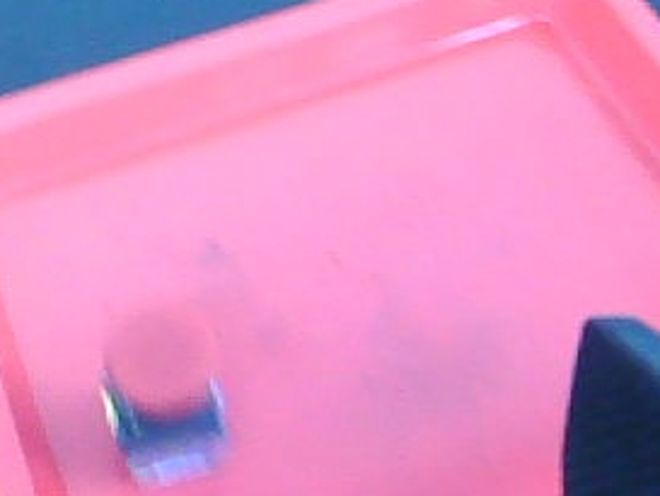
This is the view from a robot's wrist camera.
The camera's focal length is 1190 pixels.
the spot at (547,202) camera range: 52 centimeters
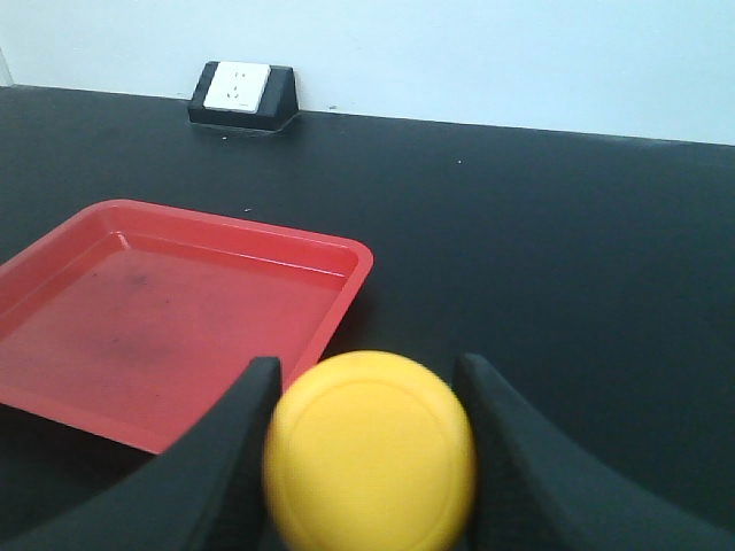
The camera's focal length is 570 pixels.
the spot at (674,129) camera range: 78 centimeters
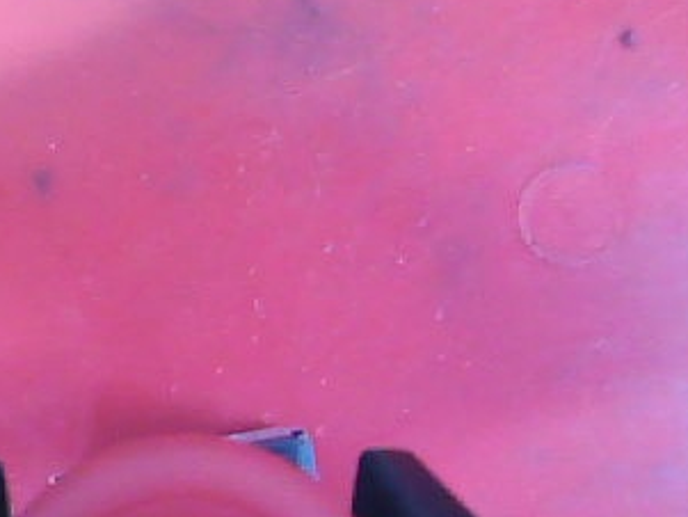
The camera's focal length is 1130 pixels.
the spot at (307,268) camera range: 19 centimeters
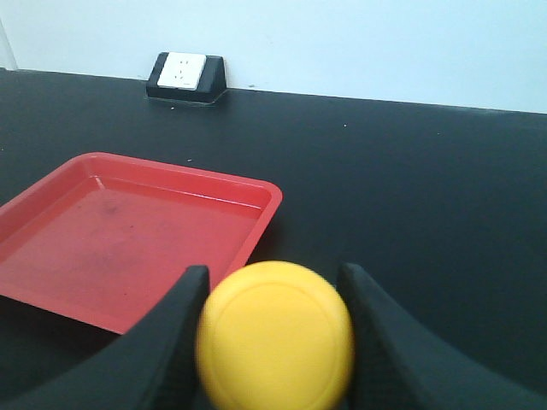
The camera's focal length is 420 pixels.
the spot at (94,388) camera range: 7 centimeters
